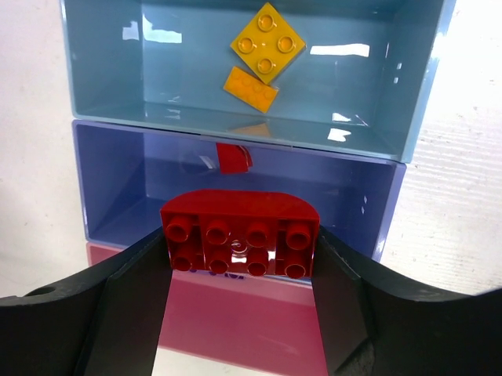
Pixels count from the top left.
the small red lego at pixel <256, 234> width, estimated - 35mm
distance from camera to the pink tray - 232mm
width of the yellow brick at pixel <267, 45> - 30mm
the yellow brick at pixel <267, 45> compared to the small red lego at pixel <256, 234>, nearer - The small red lego
